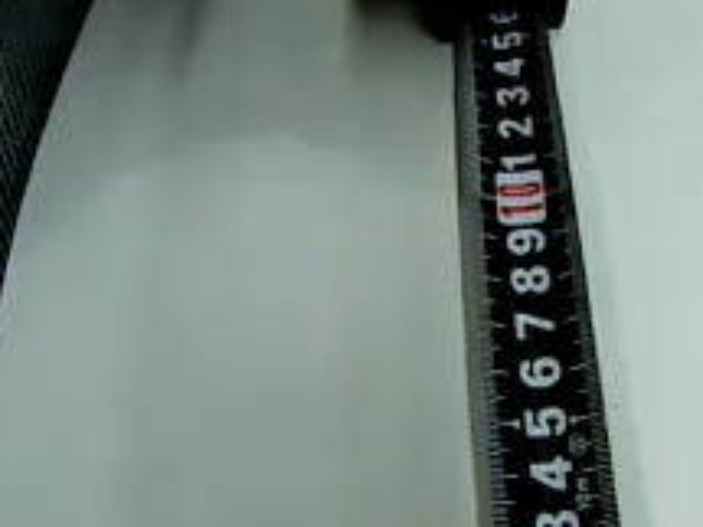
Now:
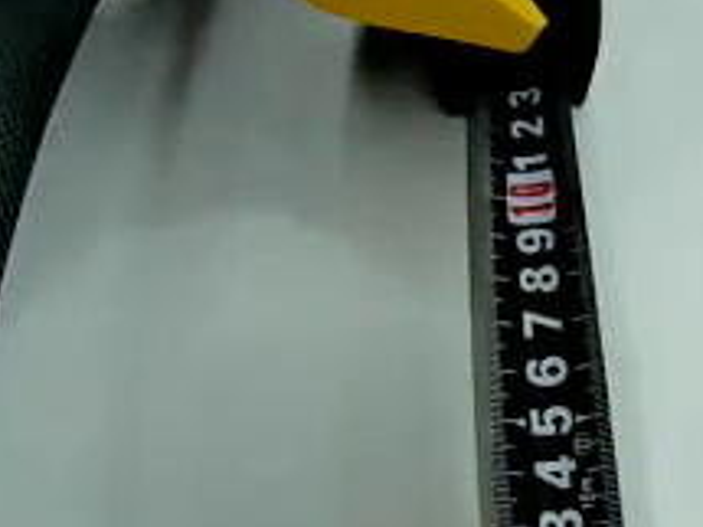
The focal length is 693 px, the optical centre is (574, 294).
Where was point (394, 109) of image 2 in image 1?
[387, 49]
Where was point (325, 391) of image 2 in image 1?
[322, 299]
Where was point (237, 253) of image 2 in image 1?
[240, 182]
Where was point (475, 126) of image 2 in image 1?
[462, 54]
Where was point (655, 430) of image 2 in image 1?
[636, 322]
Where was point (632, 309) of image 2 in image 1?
[612, 212]
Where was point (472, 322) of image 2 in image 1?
[460, 227]
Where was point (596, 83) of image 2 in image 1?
[576, 19]
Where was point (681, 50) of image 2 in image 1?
out of view
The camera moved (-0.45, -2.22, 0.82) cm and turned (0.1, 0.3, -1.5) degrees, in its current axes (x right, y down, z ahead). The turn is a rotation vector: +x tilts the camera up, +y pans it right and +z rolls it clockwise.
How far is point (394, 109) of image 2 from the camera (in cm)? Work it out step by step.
Same point in image 1: (387, 49)
Lens distortion: too large to triangulate
Estimated depth ≈ 18.0 cm
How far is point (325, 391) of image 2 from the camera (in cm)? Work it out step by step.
Same point in image 1: (322, 299)
Lens distortion: too large to triangulate
Estimated depth ≈ 14.9 cm
